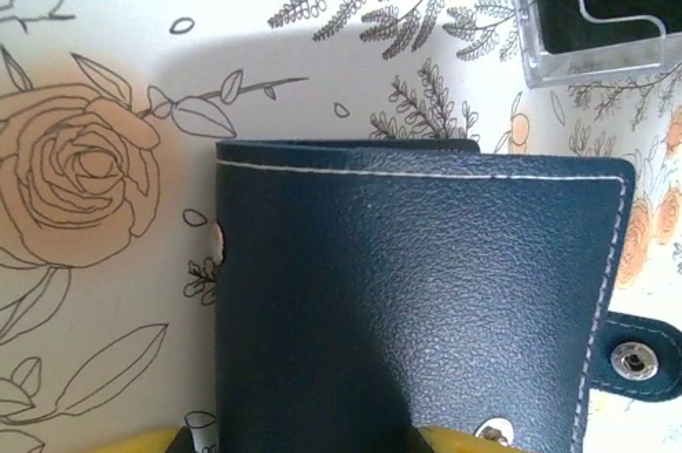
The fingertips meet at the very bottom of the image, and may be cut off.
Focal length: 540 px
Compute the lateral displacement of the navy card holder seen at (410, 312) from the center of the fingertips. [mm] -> 18 mm right.
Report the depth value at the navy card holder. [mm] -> 87 mm.
